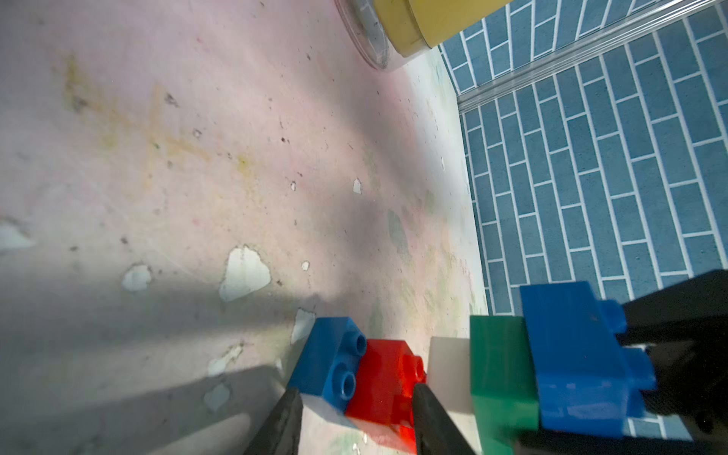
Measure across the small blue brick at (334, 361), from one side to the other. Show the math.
True span ≈ 2.3 cm
Edge pixels: (303, 348), (356, 371)
Span in the image = sqrt((356 - 303)^2 + (371 - 348)^2) = 58 px
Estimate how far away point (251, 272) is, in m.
0.091
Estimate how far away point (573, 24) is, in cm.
54.9
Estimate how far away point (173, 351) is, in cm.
6.9
